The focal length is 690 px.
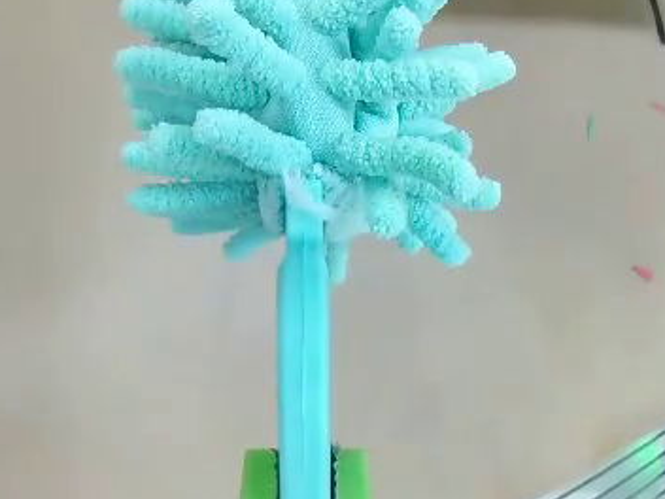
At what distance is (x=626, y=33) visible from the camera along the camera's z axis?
0.634m

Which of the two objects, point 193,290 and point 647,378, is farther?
point 647,378

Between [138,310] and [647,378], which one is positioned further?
[647,378]

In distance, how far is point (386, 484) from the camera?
18.34 inches

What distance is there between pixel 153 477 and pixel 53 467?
62 millimetres

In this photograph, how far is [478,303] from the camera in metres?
0.514

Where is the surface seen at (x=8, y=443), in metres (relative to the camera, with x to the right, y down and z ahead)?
(-0.182, 0.108, 0.347)

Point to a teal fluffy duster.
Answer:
[289, 29]

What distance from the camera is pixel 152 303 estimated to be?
1.293 feet

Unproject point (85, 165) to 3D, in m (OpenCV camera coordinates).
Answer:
(-0.142, -0.051, 0.380)

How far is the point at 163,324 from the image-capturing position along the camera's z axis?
1.302 feet

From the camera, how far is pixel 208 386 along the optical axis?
1.339ft

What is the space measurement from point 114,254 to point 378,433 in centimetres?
21.8

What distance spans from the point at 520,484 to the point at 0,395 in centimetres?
40.4

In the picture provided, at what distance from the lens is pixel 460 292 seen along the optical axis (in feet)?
1.658

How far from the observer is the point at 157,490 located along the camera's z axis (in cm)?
38.7

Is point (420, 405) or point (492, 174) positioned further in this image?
point (492, 174)

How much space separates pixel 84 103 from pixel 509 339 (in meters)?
0.356
